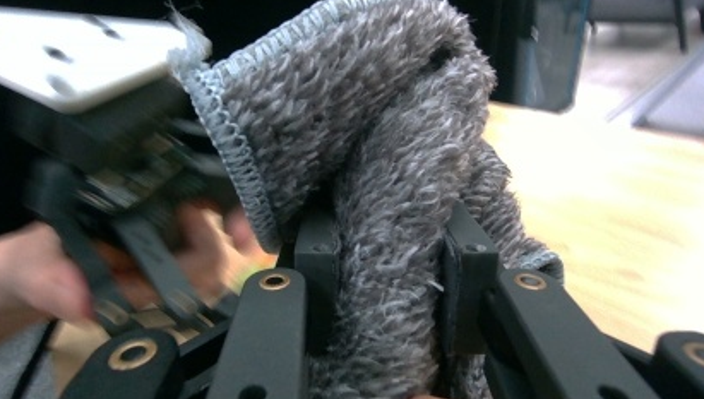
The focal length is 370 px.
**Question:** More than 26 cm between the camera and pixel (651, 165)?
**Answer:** Yep.

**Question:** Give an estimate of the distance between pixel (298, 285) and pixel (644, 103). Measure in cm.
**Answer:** Approximately 192.2 cm.

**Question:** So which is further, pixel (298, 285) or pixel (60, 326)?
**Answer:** Pixel (60, 326).

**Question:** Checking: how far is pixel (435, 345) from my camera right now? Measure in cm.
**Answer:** Approximately 7.9 cm.

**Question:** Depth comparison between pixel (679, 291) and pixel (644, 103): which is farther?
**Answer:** Pixel (644, 103).

